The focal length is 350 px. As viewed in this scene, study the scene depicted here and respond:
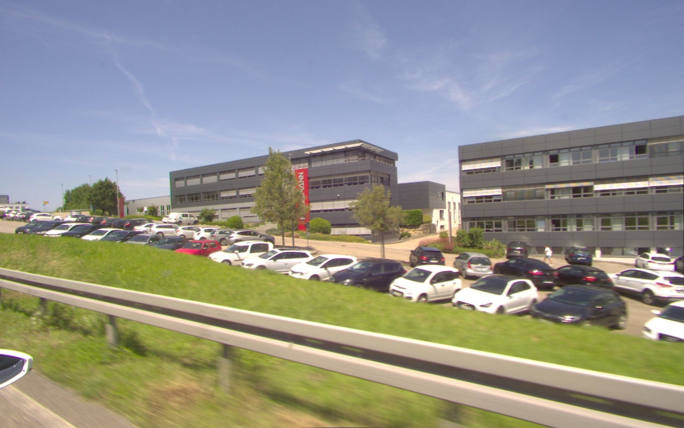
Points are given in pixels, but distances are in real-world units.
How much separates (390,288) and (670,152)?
110ft

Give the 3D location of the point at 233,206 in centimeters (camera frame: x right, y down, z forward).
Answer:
(-2044, -258, 6547)

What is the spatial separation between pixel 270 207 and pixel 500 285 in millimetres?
19783

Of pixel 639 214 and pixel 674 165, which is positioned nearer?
pixel 674 165

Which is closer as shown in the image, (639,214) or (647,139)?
(647,139)

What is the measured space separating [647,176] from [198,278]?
3995 centimetres

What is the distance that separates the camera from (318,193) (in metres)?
51.8

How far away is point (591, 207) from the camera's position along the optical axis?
3474 centimetres

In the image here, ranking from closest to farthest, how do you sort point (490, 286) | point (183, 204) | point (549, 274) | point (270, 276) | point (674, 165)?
point (270, 276) < point (490, 286) < point (549, 274) < point (674, 165) < point (183, 204)

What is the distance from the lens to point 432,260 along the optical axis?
23.0 meters

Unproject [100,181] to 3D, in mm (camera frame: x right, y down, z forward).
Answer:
(-54905, -8535, 79489)

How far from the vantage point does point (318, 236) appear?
4346 centimetres

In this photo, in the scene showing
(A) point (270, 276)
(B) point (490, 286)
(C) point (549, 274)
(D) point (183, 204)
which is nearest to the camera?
(A) point (270, 276)

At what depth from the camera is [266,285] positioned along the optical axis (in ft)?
35.2

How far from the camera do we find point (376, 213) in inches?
1018

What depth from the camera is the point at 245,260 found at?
19826 millimetres

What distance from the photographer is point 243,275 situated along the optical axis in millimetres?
11944

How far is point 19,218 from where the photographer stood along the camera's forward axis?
57778 mm

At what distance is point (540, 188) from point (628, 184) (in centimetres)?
736

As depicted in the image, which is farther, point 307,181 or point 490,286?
point 307,181

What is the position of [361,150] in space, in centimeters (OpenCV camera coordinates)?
(285, -1022, 5323)

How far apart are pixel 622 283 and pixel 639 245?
59.1 feet

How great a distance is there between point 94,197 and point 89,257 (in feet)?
257
